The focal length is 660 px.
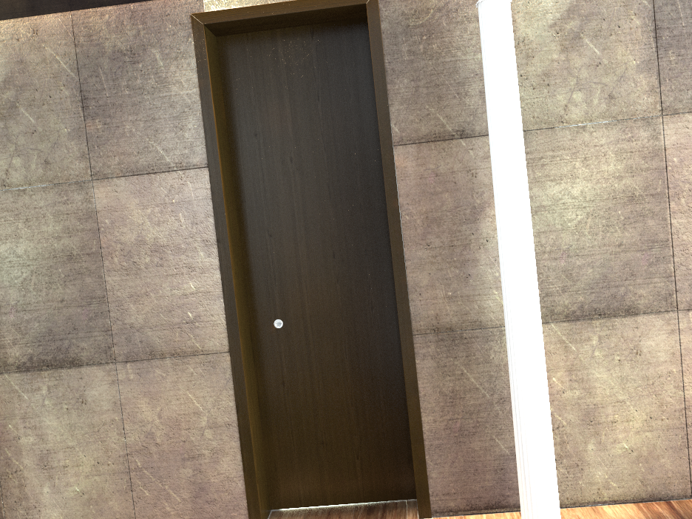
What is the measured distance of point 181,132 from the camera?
3.51 meters

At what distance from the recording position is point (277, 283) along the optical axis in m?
3.76

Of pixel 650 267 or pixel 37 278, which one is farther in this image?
pixel 37 278

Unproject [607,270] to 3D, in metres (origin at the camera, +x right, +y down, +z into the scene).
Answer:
(1.35, 0.06, 3.38)

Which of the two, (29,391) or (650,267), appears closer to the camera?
(650,267)

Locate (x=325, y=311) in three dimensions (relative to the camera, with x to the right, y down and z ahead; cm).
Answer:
(-12, 30, 375)

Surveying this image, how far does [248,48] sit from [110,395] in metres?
2.07

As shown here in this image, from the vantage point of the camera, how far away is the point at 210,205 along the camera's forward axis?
3.52 metres

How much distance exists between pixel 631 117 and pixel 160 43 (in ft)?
8.13

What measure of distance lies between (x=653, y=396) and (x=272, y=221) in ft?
7.40

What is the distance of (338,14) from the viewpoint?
352 centimetres

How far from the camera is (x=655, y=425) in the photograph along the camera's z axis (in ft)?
11.2

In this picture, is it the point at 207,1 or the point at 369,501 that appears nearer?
the point at 207,1

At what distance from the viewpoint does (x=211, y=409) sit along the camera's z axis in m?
3.60

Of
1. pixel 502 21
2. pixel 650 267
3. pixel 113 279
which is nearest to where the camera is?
pixel 502 21

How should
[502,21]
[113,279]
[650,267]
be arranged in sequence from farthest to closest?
[113,279], [650,267], [502,21]

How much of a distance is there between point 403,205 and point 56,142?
6.24 feet

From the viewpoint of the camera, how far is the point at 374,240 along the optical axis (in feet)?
12.1

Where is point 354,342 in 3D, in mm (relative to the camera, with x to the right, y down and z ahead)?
(49, 475, 3747)

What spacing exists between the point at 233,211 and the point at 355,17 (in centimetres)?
126

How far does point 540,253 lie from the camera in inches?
134

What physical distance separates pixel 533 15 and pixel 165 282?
2.38 metres

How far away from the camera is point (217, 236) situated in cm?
353
